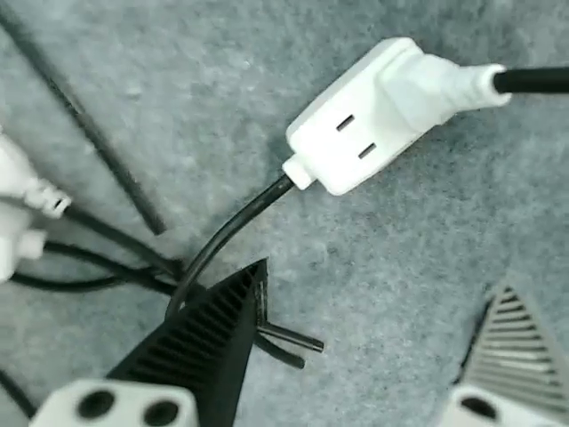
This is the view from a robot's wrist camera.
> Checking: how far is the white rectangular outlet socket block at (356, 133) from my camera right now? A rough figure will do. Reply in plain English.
5 inches.
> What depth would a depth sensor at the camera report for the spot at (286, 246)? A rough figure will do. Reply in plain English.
It's roughly 7 inches from the lens.
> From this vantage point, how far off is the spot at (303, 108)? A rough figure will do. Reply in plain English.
Depth: 6 inches.
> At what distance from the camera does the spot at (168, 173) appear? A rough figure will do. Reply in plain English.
The depth is 6 inches.
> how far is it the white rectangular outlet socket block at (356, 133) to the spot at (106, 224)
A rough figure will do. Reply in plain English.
approx 4 inches
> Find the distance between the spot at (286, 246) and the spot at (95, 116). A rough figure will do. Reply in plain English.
Close to 3 inches.
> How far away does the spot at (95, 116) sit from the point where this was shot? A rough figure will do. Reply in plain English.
Depth: 6 inches.
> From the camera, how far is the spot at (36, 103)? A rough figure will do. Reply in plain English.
6 inches, roughly.
